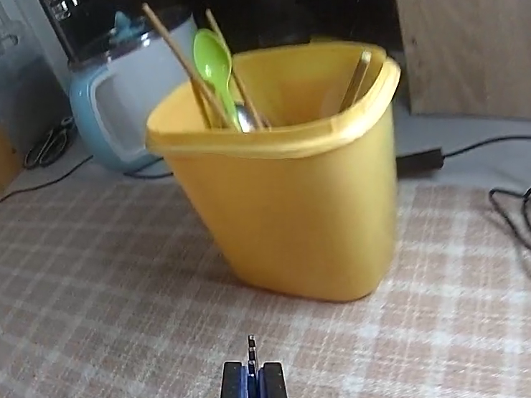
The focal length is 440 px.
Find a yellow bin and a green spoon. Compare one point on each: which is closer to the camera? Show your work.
Yellow bin: pixel (297, 201), depth ≈ 22.9 cm
Green spoon: pixel (209, 55), depth ≈ 28.5 cm
Compare the depths: 22.9 < 28.5
Answer: yellow bin
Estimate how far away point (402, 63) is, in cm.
49.2
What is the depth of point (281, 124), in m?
0.31
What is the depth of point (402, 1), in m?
0.36
